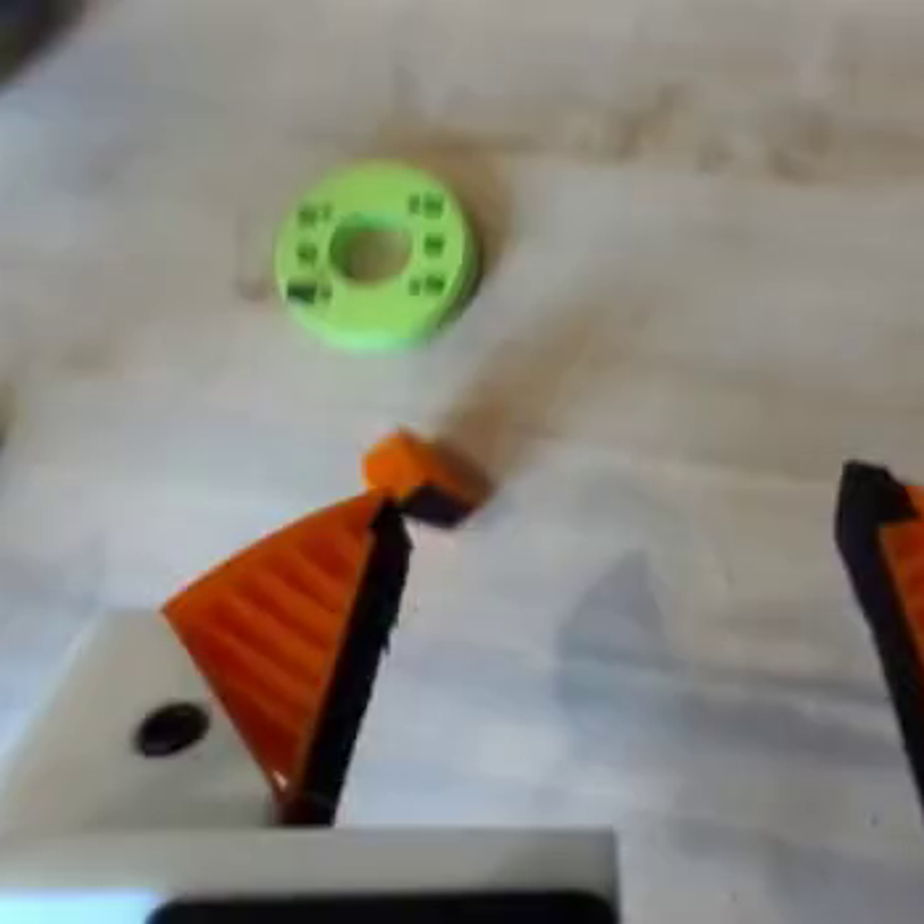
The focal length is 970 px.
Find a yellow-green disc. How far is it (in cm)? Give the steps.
Position in the image: (373, 262)
Endpoints: (306, 326), (444, 188)
Size in pixels = √((444 − 306)² + (326 − 188)²) = 195 px
True size ≈ 8.8 cm
Depth = focal length × true size ÷ size in pixels = 970 × 8.8 ÷ 195 = 43.8 cm
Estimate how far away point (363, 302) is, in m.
0.427
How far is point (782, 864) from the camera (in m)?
0.382
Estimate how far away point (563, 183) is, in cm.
45.4
